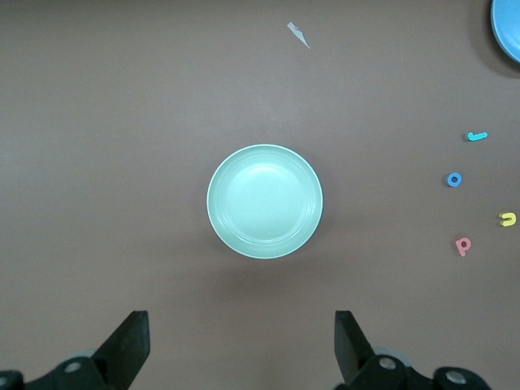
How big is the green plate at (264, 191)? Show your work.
Real size ≈ 19.5 cm
Edge pixels: (207, 201), (322, 201)
Apparent size = 322 − 207 = 115 px
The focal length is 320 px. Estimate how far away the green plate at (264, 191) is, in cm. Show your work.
Depth = focal length × real size / apparent size = 320 × 19.5 / 115 = 54.3 cm
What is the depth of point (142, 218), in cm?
56.5
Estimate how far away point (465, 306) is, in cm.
58.2
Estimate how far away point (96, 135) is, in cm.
54.9
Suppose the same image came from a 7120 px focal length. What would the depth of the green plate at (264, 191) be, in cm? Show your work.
Depth = focal length × real size / apparent size = 7120 × 19.5 / 115 = 1207.3 cm
